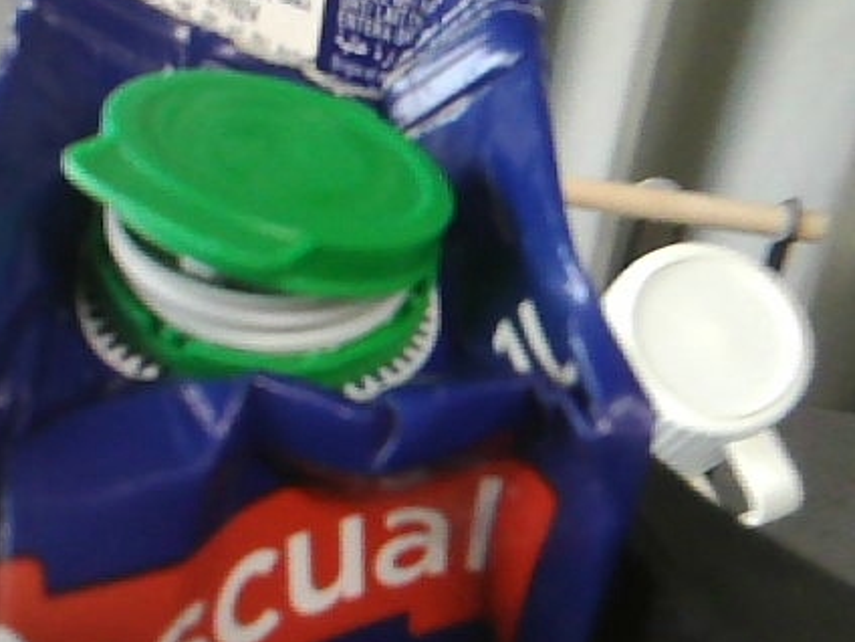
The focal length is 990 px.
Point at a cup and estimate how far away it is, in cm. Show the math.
Location: (710, 328)
Edge pixels: (682, 244), (775, 517)
Size in pixels = √((775 - 682)² + (517 - 244)²) = 288 px
Real size ≈ 10.4 cm
Distance = focal length · real size / size in pixels = 990 · 10.4 / 288 = 35.8 cm
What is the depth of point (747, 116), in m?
0.56
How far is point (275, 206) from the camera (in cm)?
7.5
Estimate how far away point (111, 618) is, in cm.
6.5
